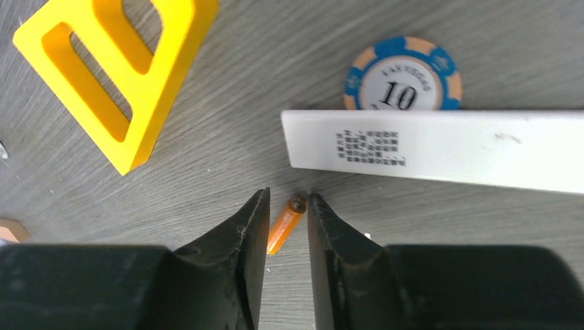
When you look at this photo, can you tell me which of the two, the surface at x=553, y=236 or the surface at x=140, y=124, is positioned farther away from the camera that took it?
the surface at x=140, y=124
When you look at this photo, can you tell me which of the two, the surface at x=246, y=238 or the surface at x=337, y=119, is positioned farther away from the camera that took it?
the surface at x=337, y=119
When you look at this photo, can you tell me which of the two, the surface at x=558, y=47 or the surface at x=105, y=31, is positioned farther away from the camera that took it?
the surface at x=105, y=31
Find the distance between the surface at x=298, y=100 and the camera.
128 mm
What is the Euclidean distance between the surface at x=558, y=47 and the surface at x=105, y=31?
172 mm
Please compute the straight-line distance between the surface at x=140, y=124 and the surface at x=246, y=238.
107 mm
